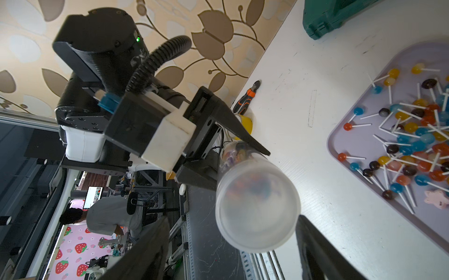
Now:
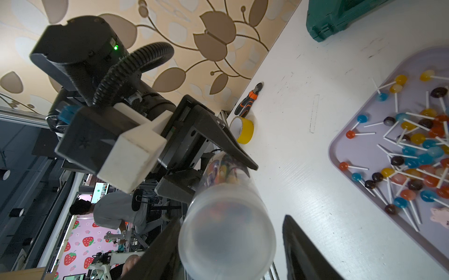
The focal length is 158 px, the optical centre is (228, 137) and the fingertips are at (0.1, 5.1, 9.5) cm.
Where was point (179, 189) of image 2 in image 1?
[198, 175]
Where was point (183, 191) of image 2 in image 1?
[202, 177]
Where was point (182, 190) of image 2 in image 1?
[201, 177]
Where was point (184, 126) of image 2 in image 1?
[202, 116]
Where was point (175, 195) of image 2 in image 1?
[194, 182]
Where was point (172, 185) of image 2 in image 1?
[192, 171]
